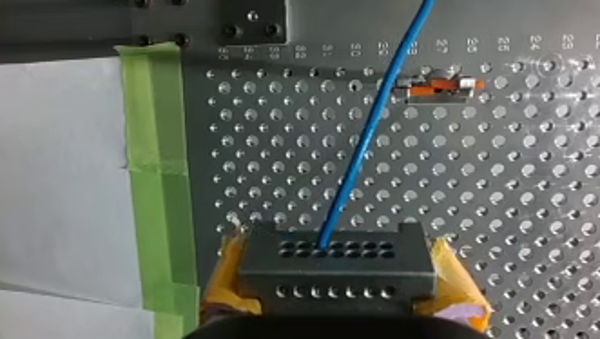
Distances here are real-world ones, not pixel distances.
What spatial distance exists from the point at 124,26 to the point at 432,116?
247 mm

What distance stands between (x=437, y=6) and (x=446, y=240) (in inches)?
6.48

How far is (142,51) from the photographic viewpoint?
42.5 cm

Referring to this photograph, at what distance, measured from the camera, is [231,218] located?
43.4 cm

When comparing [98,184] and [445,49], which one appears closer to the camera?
[445,49]

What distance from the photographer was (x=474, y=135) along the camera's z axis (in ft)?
1.230

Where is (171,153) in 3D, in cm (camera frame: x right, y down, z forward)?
(-10.1, -1.3, 43.7)

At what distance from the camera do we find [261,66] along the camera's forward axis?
406mm

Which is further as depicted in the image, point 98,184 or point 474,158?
point 98,184

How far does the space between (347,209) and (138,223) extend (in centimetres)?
17.5

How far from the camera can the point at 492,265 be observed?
0.386m

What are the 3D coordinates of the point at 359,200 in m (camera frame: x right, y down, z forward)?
(0.044, 0.023, 0.403)

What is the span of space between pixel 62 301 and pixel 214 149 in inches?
7.98

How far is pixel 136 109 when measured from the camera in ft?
1.436

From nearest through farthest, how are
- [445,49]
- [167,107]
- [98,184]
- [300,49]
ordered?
[445,49]
[300,49]
[167,107]
[98,184]

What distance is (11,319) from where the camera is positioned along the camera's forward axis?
510 mm

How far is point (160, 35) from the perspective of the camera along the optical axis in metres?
0.422
